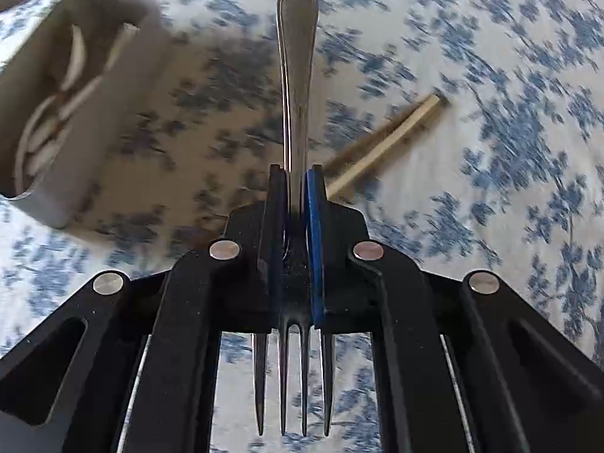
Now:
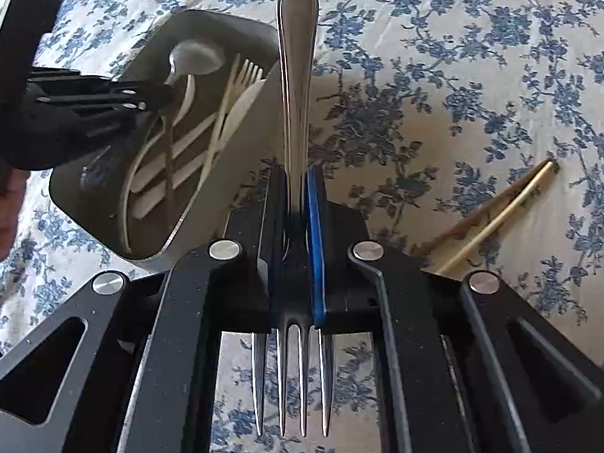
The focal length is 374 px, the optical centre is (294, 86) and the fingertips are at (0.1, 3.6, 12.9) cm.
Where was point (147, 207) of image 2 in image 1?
[39, 164]
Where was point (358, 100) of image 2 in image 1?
[232, 52]
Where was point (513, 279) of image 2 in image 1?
[399, 216]
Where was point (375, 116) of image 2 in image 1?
[247, 65]
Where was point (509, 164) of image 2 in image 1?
[388, 101]
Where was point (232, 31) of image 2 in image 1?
out of view
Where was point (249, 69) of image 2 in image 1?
[129, 32]
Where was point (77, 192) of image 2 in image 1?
out of view
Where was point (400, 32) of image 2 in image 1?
out of view
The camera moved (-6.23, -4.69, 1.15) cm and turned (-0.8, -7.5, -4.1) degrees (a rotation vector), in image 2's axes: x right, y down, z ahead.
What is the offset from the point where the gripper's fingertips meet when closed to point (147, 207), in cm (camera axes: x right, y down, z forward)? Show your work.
Match in image 1: (39, 164)
Lens distortion: large, but it mostly cancels out here
With the camera's turn undone = (39, 164) rotated by (0.8, 7.5, 4.1) degrees = (101, 138)
Shift in y = 138 - 207 = -69 px
Pixels from centre = 138 - 86 = 52 px
Depth = (focal length × move down - pixels from centre × move ahead) / shift = (374 × (-4.69) - 52 × 1.15) / (-69) = (-1754.06 - 59.8) / (-69) = -1813.86 / (-69) = 26.3 cm
Right of the camera ≈ -11.4 cm
Down from the camera ≈ 9.4 cm
From the fingertips = (right, down, depth) - fingertips = (-11.4, 9.4, 26.3) - (0.1, 3.6, 12.9) = (-11.5, 5.8, 13.4) cm
Would the fingertips close on that exact spot? no
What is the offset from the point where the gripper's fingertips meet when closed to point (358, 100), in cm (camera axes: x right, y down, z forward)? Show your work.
Match in image 1: (232, 52)
Lens distortion: small
With the camera's turn undone = (232, 52) rotated by (0.8, 7.5, 4.1) degrees = (284, 45)
Shift in x = 284 - 358 = -74 px
Pixels from centre = 284 - 294 = -10 px
Depth = (focal length × move right - pixels from centre × move ahead) / shift = (374 × (-6.23) - (-10) × 1.15) / (-74) = (-2330.02 - (-11.5)) / (-74) = -2318.52 / (-74) = 31.3 cm
Right of the camera = (x - centre x) × depth / focal length = (358 - 294) × 31.3 / 374 = 5.4 cm
Down from the camera = (y - centre y) × depth / focal length = (100 - 86) × 31.3 / 374 = 1.2 cm
From the fingertips = (right, down, depth) - fingertips = (5.4, 1.2, 31.3) - (0.1, 3.6, 12.9) = (5.3, -2.4, 18.4) cm
Would the fingertips close on that exact spot? no
